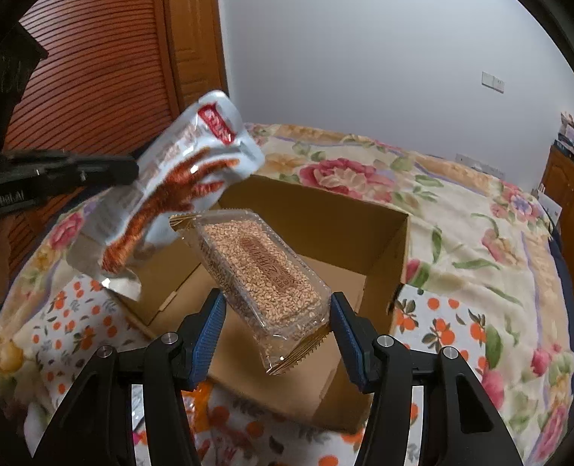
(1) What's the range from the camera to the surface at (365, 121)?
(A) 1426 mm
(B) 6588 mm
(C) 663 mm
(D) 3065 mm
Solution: A
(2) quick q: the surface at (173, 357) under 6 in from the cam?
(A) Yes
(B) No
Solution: A
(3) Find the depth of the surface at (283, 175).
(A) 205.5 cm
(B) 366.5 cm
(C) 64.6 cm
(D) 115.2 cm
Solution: C
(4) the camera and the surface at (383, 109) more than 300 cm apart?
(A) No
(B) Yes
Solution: A
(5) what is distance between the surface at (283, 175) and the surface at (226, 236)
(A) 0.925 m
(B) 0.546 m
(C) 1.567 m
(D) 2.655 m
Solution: B
